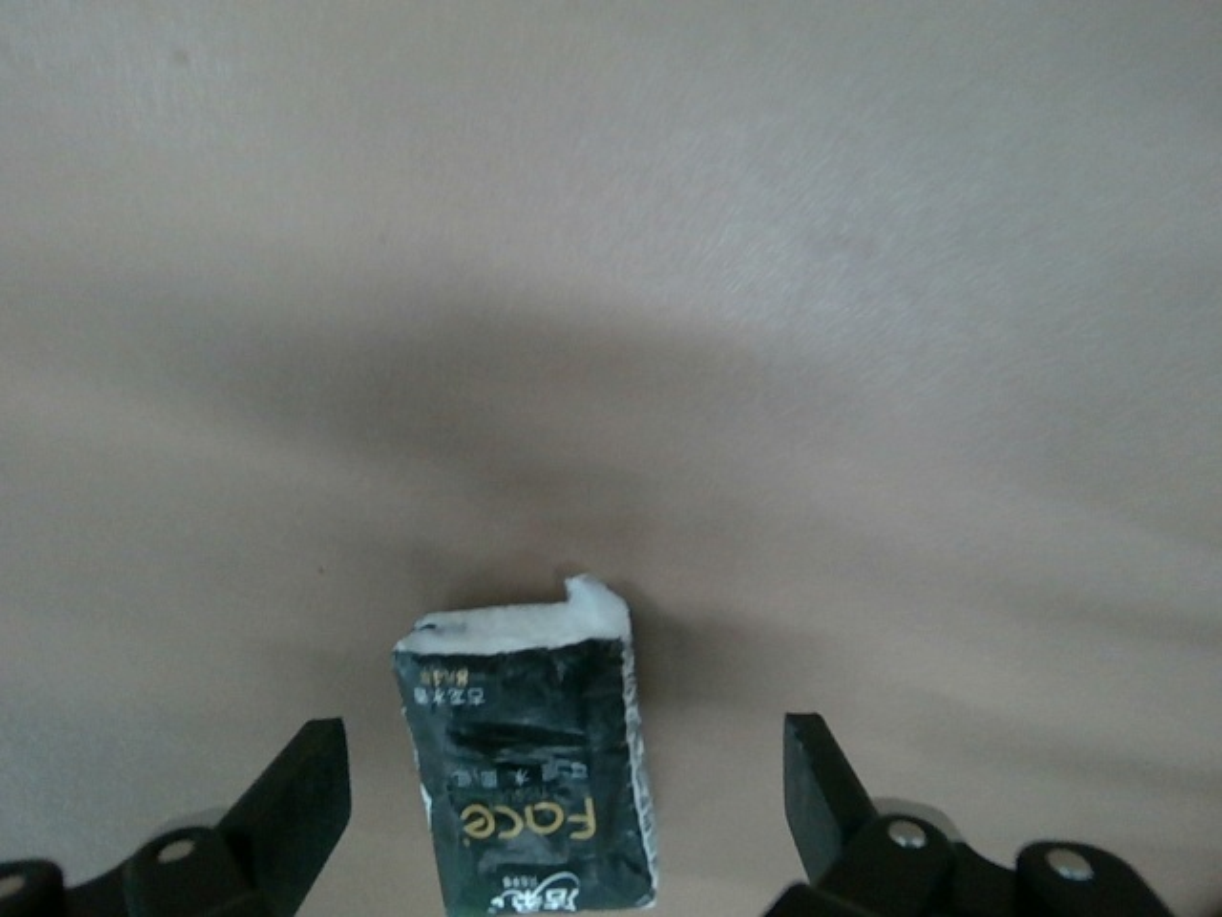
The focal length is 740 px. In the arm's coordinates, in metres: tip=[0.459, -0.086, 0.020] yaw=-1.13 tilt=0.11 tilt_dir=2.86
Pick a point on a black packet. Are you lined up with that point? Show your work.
Black packet: pixel (520, 696)
Spot straight below the gripper: (567, 730)
Gap right in the picture ≈ -0.010 m
Gap up in the picture ≈ 0.008 m
Picture right, in the arm's axes = (cos(yaw), sin(yaw)) = (cos(-1.13), sin(-1.13)) = (0.427, -0.904)
Picture up, in the arm's axes = (-sin(yaw), cos(yaw)) = (0.904, 0.427)
Move = gap right * picture right + gap up * picture up = -0.010 * (0.427, -0.904) + 0.008 * (0.904, 0.427) = (0.003, 0.012) m
New position = tip + move = (0.459, -0.086) + (0.003, 0.012) = (0.462, -0.074) m
Length of the move = sqrt(0.003^2 + 0.012^2) = 0.012 m
Lined up (within 0.02 m)? 0.012 < 0.02, so yes
